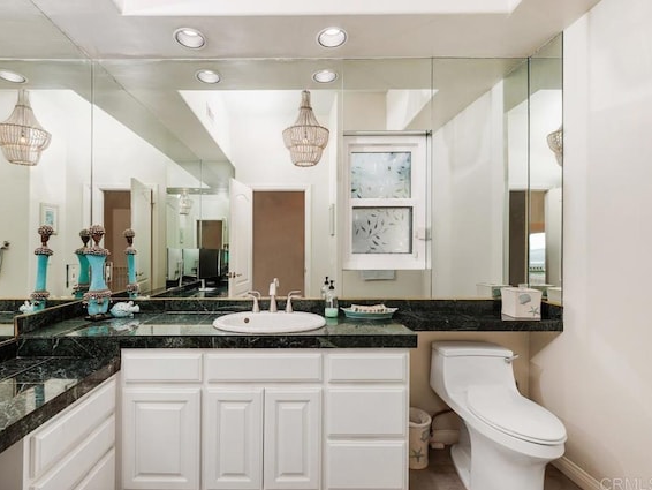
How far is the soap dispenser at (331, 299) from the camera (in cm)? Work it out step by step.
Edges: (330, 279), (331, 318)
Actual span ≈ 23.3 cm
Apparent span = √((331 − 330)² + (318 − 279)²) = 39 px
Focal length ≈ 350 px
Depth = focal length × actual span ÷ apparent span = 350 × 23.3 ÷ 39 = 209.1 cm
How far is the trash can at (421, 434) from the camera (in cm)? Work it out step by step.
Edges: (420, 408), (418, 469)
Actual span ≈ 36.4 cm
Apparent span = √((420 − 418)² + (469 − 408)²) = 61 px
Depth = focal length × actual span ÷ apparent span = 350 × 36.4 ÷ 61 = 208.9 cm
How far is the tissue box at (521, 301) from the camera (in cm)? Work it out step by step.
Edges: (501, 302), (541, 302)
Actual span ≈ 23.4 cm
Apparent span = 541 − 501 = 40 px
Depth = focal length × actual span ÷ apparent span = 350 × 23.4 ÷ 40 = 204.7 cm
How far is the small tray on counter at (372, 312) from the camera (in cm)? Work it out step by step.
Edges: (341, 310), (398, 310)
Actual span ≈ 33.1 cm
Apparent span = 398 − 341 = 57 px
Depth = focal length × actual span ÷ apparent span = 350 × 33.1 ÷ 57 = 203.2 cm
